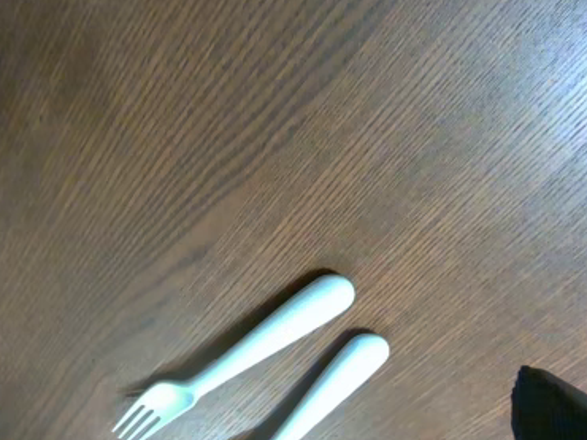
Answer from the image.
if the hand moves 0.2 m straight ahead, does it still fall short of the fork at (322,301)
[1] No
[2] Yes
1
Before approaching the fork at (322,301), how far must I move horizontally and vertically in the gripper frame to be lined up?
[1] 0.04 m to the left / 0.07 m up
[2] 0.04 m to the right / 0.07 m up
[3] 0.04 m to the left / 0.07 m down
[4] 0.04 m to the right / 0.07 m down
4
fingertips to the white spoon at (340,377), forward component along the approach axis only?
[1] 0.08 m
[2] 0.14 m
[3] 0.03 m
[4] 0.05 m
2
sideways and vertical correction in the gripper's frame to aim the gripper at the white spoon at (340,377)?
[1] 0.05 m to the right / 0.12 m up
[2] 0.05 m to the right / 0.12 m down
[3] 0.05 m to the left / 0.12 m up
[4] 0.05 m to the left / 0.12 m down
2
